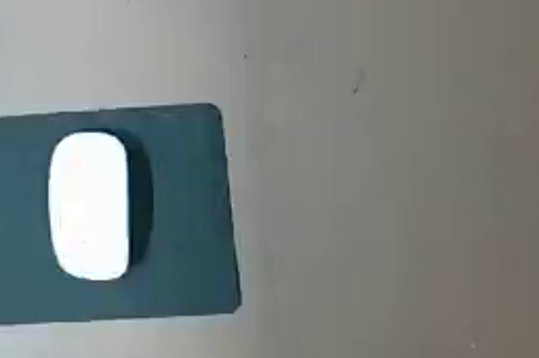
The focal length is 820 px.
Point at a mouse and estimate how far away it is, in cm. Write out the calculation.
Pixel: (91, 207)
Edges: (89, 133), (89, 279)
Size in pixels = 279 - 133 = 146 px
Actual size: about 11.0 cm
Distance from the camera = focal length * actual size / size in pixels = 820 * 11.0 / 146 = 61.8 cm
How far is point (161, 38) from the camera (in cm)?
60.4
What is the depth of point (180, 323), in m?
0.639
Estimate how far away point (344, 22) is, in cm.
59.7
